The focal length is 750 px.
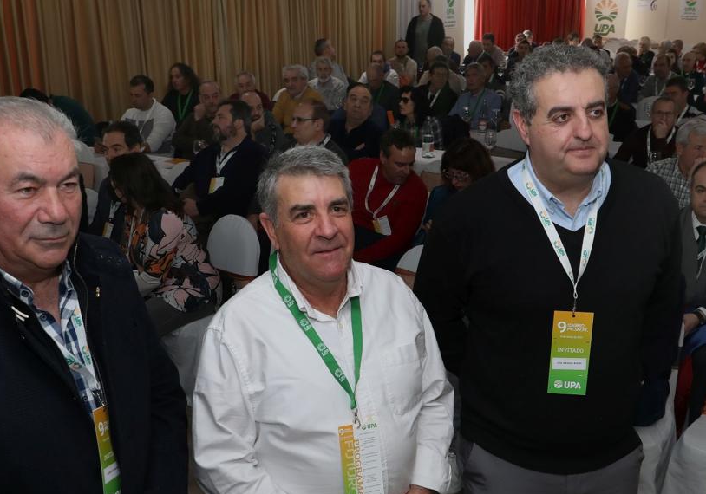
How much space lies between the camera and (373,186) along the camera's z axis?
14.4 ft

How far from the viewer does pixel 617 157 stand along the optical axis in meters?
5.80

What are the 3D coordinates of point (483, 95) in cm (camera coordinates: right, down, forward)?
(129, -150, 750)

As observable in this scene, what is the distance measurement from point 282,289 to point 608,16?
21.4 metres

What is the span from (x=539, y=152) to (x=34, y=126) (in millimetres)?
978

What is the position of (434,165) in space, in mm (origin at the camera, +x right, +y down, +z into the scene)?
(652, -657, 6072)

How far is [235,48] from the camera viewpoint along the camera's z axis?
1056 centimetres

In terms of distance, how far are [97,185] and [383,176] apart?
2540 millimetres

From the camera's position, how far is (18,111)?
126 cm

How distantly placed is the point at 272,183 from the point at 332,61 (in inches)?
390

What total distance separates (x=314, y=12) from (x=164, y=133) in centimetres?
568

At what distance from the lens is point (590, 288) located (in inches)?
61.9

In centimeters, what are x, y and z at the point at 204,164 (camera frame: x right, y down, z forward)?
(-99, -55, 504)

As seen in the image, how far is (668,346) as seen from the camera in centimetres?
185

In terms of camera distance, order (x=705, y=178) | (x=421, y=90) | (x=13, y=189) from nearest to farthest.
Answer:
1. (x=13, y=189)
2. (x=705, y=178)
3. (x=421, y=90)

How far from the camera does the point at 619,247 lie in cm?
159

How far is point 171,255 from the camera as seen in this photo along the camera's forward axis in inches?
136

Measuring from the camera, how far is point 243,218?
158 inches

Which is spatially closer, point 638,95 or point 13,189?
point 13,189

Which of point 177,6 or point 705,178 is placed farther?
point 177,6

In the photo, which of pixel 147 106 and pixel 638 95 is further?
pixel 638 95

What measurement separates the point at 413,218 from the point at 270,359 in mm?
2906

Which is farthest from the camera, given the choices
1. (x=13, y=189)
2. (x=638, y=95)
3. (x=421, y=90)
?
(x=638, y=95)
